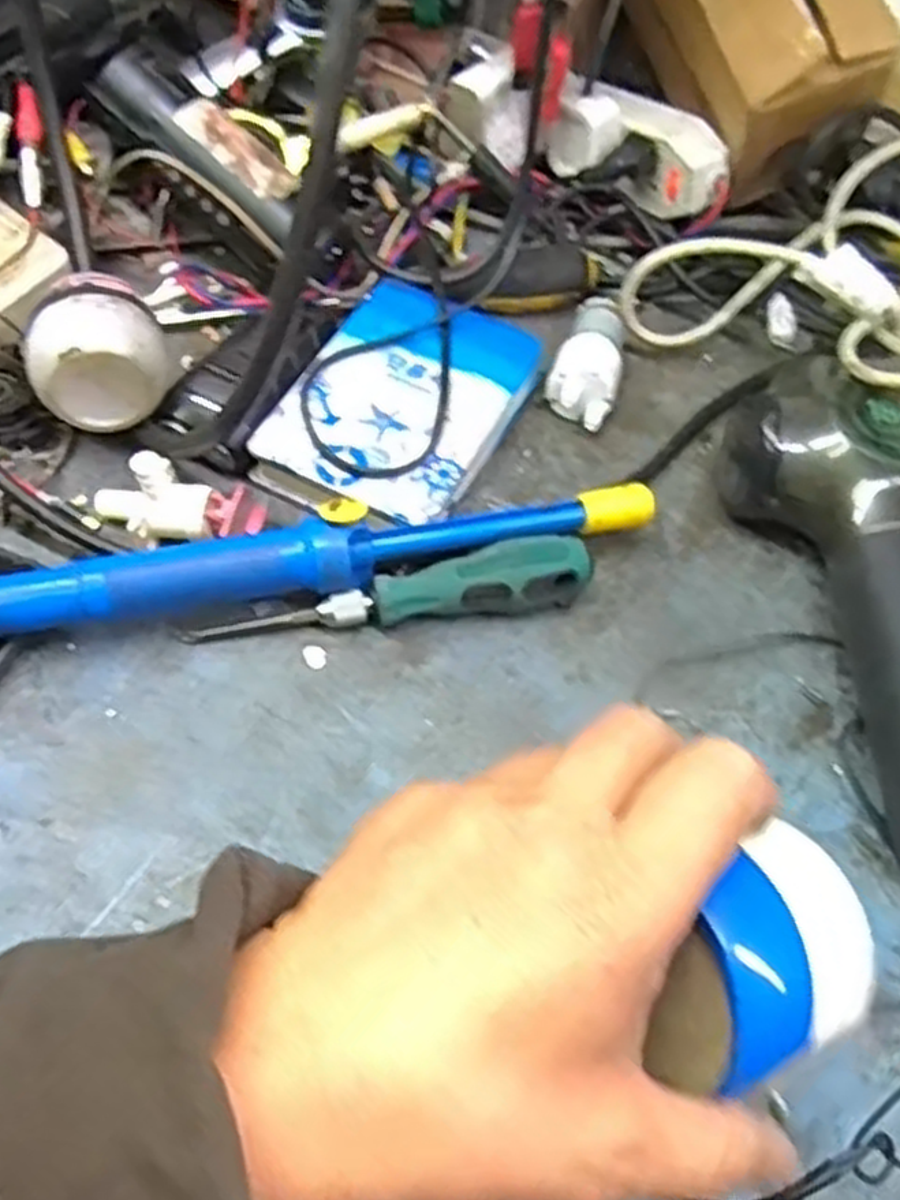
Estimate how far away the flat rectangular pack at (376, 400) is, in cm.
49.9
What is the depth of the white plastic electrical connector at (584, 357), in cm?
53.3
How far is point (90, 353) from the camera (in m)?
0.439
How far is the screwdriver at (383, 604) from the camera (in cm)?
44.3
